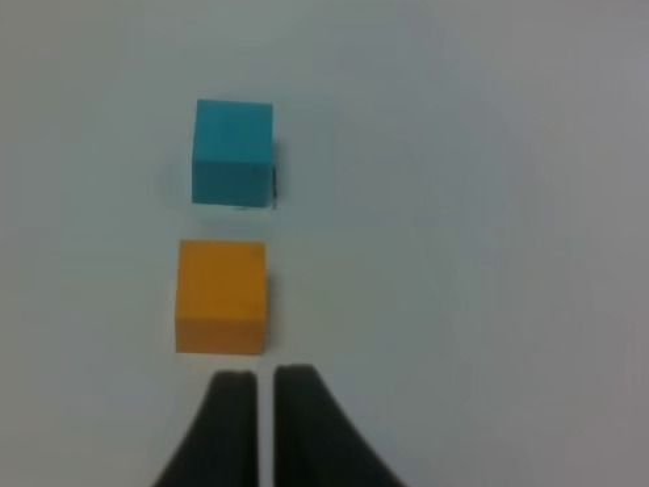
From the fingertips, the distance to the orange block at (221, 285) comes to 24 cm.
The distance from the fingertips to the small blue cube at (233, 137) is 30 cm.
